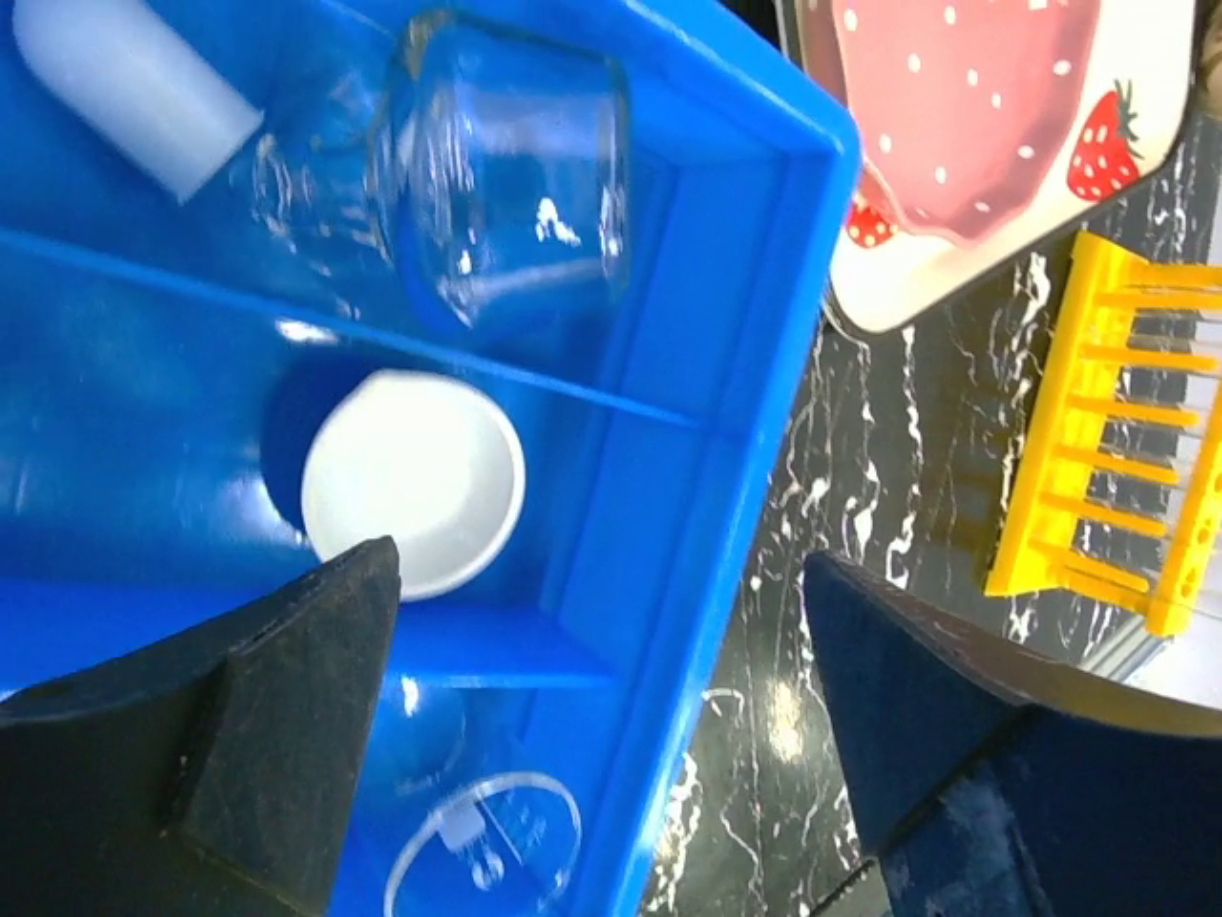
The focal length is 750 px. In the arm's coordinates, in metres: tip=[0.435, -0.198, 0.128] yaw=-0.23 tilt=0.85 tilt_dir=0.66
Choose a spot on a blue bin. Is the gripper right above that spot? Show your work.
Blue bin: at (176, 358)
Spot straight below the gripper: (431, 470)
Offset right in the image: about -0.060 m
Offset up in the image: about 0.033 m
Image right, in the arm's axes = (cos(yaw), sin(yaw)) = (cos(-0.23), sin(-0.23)) = (0.974, -0.228)
Image up, in the arm's axes = (-sin(yaw), cos(yaw)) = (0.228, 0.974)
Move = offset right * image right + offset up * image up = -0.060 * (0.974, -0.228) + 0.033 * (0.228, 0.974) = (-0.051, 0.046) m
Goal = tip + move = (0.435, -0.198) + (-0.051, 0.046) = (0.384, -0.152) m
Distance to move = sqrt((-0.051)^2 + 0.046^2) = 0.069 m
Lined up (within 0.02 m)? 0.069 >= 0.02, so no
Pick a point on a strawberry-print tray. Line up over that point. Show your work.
Strawberry-print tray: at (1007, 115)
Spot straight below the gripper: (431, 470)
Offset right in the image: about 0.299 m
Offset up in the image: about 0.137 m
Image right, in the arm's axes = (cos(yaw), sin(yaw)) = (cos(-0.23), sin(-0.23)) = (0.974, -0.228)
Image up, in the arm's axes = (-sin(yaw), cos(yaw)) = (0.228, 0.974)
Move = offset right * image right + offset up * image up = 0.299 * (0.974, -0.228) + 0.137 * (0.228, 0.974) = (0.322, 0.065) m
Goal = tip + move = (0.435, -0.198) + (0.322, 0.065) = (0.757, -0.133) m
Distance to move = sqrt(0.322^2 + 0.065^2) = 0.328 m
Lined up before the move (within 0.02 m)? 0.328 >= 0.02, so no
